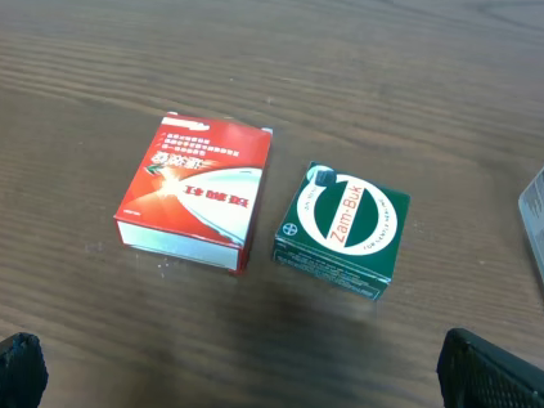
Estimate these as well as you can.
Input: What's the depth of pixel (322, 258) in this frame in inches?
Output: 8.8 inches
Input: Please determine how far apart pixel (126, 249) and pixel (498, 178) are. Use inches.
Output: 10.1 inches
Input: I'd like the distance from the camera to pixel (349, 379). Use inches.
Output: 8.2 inches
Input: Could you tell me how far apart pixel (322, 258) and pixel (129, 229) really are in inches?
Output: 4.1 inches
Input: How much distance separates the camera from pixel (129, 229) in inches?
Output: 8.7 inches
